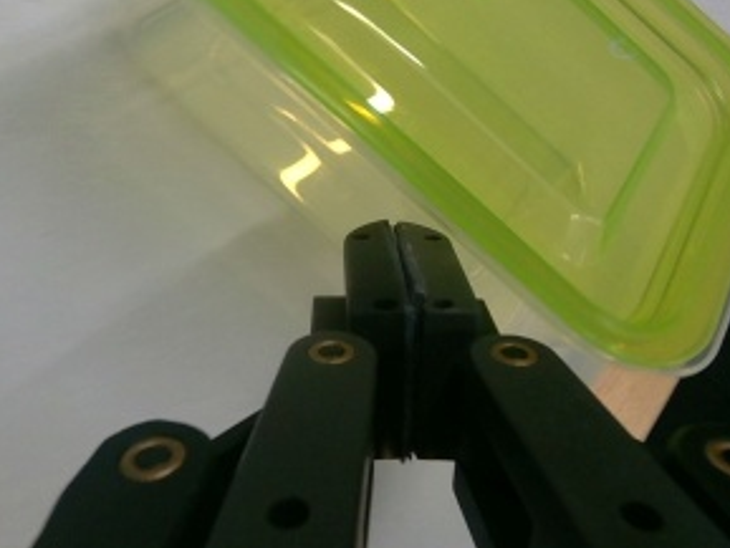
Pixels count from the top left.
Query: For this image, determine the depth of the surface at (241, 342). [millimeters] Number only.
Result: 148
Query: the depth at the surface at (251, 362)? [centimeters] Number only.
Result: 14.7
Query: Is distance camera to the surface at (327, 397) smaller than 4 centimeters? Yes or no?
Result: no
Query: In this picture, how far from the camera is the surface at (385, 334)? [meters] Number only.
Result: 0.083
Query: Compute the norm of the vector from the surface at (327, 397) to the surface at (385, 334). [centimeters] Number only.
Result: 1.9
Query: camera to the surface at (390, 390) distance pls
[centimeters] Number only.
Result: 8.4
